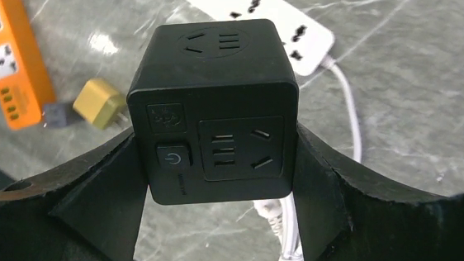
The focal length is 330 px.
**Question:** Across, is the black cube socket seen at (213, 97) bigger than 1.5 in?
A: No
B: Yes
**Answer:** B

